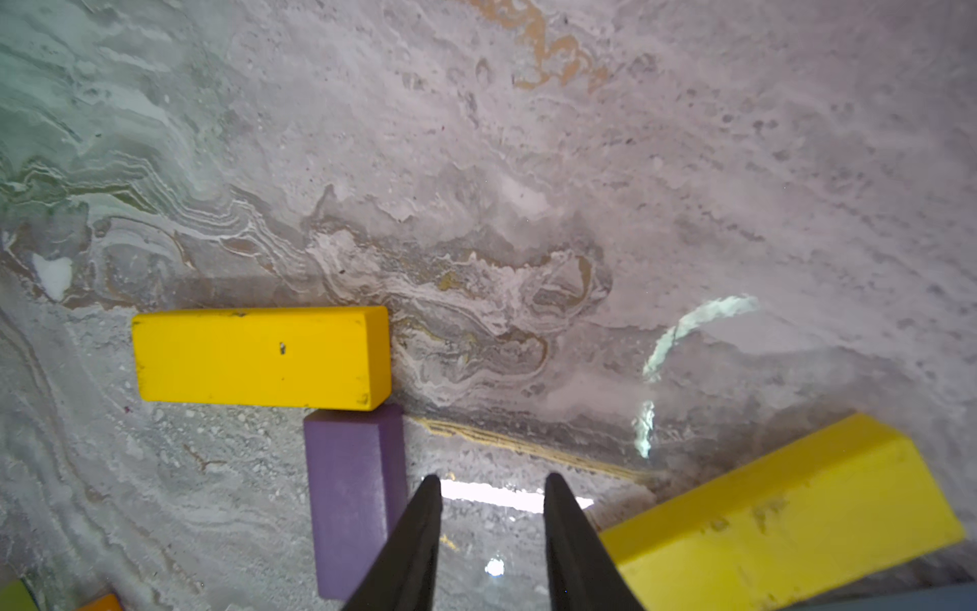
* **the purple block at (354, 442) offset from gripper (L/R):** 4 centimeters left
* **Up/down to aim the jaws at the yellow block at (290, 357) (camera frame):** Up
* **the yellow block at (290, 357) lateral offset from jaws:** 6 centimeters left
* **approach-axis distance from the jaw tips to the yellow block at (290, 357):** 3 centimeters
* **the purple block at (354, 442) camera depth:** 11 centimeters
